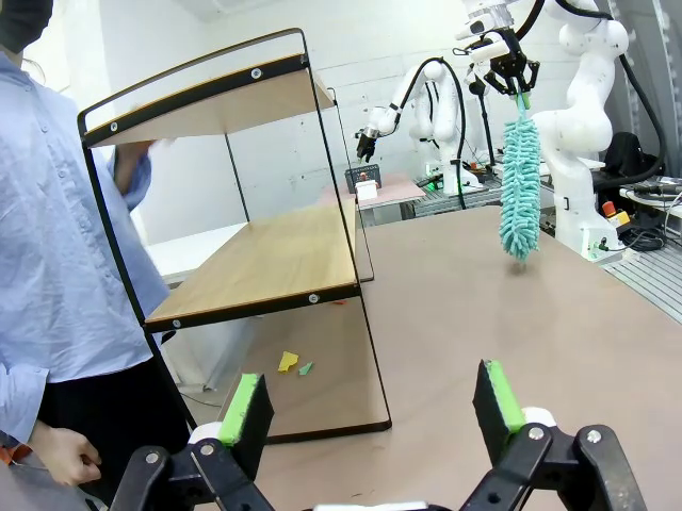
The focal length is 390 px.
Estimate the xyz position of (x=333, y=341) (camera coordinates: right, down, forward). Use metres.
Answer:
(-0.012, 0.115, 0.547)

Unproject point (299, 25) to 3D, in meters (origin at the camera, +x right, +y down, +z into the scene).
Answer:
(-0.378, -2.144, 3.037)

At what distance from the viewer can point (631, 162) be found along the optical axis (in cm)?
208.4

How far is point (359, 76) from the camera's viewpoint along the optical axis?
320.8cm

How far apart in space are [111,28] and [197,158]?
1170mm

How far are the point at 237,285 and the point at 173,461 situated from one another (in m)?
0.274

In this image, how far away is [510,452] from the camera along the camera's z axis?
0.083m

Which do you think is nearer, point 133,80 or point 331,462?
point 331,462

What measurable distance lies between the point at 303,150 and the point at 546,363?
3309mm

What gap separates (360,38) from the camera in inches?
121.81

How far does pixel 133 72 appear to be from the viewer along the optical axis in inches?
71.14

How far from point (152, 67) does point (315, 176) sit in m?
1.823

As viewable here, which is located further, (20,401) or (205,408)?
(205,408)

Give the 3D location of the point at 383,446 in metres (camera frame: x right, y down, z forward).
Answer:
(0.039, 0.175, 0.335)

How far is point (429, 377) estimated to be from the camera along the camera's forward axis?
418mm

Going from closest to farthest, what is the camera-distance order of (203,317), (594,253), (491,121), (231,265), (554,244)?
(203,317)
(231,265)
(554,244)
(594,253)
(491,121)

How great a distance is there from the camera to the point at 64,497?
1.230 m

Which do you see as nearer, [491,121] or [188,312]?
[188,312]

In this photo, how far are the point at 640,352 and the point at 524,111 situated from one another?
53.5cm

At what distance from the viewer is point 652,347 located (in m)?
0.341

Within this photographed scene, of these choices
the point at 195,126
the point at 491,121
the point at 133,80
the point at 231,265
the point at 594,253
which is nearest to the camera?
the point at 195,126

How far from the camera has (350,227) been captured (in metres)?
0.469

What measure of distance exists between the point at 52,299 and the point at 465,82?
2599 millimetres
